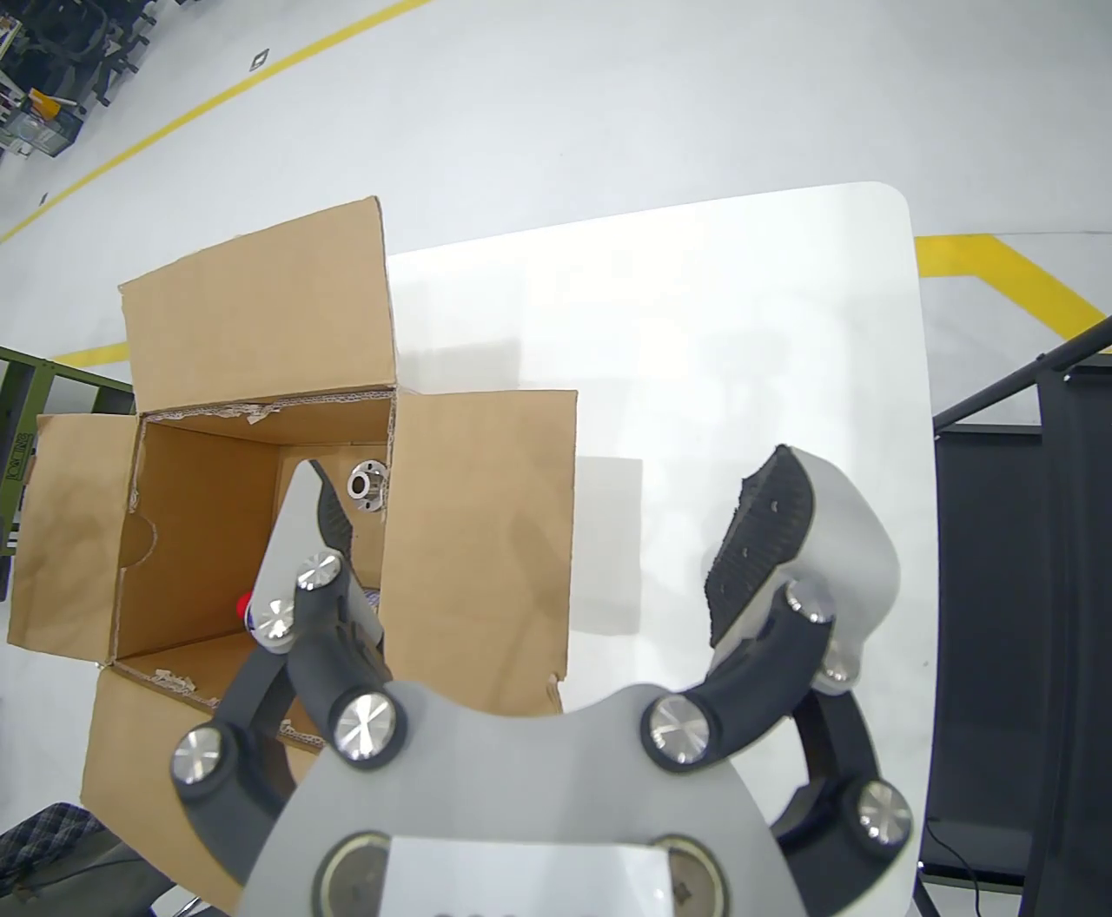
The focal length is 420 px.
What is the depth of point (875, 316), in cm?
31.3
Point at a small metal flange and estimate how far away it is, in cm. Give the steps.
Position in the image: (365, 484)
Edge pixels: (362, 510), (370, 459)
Span in the image = √((370 − 362)² + (510 − 459)²) = 52 px
Actual span ≈ 5.4 cm
Distance from the camera = focal length × actual span ÷ span in the image = 420 × 5.4 ÷ 52 = 43.6 cm
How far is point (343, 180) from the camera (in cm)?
152.4
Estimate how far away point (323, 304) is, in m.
0.284
